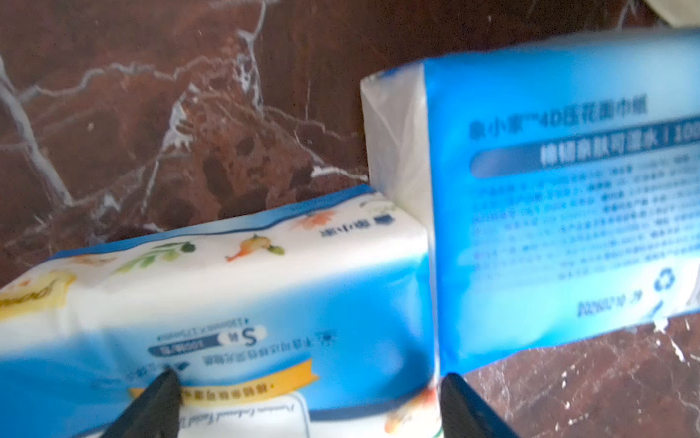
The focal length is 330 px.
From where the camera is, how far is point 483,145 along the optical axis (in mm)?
92

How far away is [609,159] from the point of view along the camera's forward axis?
100mm

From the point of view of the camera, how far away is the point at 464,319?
10.2cm

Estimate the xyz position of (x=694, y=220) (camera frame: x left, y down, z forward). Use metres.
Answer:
(-0.101, 0.000, 0.110)

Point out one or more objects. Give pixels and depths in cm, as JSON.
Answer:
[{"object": "blue tissue pack", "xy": [603, 206], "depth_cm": 10.3}, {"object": "flowered tissue pack", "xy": [201, 320], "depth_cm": 8.9}]

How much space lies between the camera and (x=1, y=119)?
0.380ft

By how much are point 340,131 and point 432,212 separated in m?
0.071

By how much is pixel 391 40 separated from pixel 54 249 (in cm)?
16.9

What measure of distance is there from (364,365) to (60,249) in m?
0.135

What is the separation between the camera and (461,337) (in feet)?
0.340

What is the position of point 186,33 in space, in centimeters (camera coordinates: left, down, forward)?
(6.6, -7.1, 12.6)

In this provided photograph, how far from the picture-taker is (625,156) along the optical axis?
0.101 metres

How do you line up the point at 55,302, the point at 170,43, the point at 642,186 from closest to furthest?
the point at 55,302
the point at 642,186
the point at 170,43

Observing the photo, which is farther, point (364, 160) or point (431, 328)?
point (364, 160)

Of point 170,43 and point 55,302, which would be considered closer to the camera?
point 55,302

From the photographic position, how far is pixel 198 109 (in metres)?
0.133

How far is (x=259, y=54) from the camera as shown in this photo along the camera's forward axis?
5.30 inches

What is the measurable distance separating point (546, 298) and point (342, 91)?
0.104 meters
